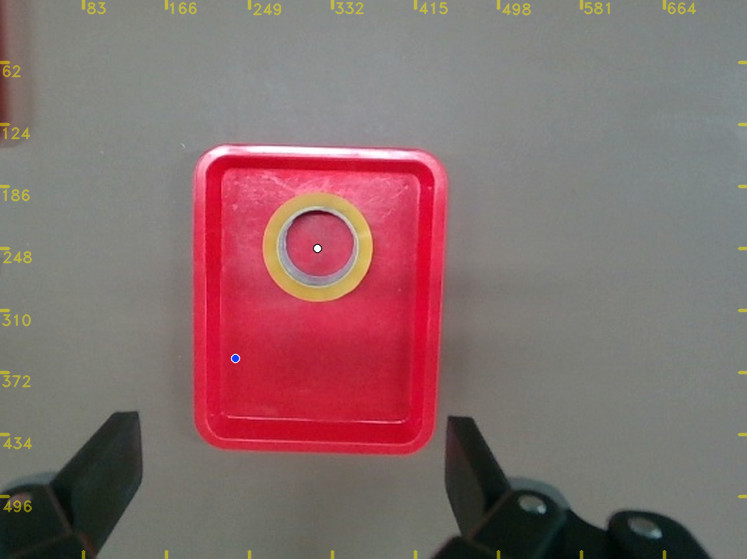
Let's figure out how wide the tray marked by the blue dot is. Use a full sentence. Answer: For the tray marked by the blue dot, the width is 0.267 m.
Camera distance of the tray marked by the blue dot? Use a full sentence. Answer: Relative to the camera, the tray marked by the blue dot sits at a depth of 0.591 m.
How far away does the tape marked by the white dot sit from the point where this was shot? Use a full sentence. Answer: Looking through the camera, the tape marked by the white dot is about 0.578 m away.
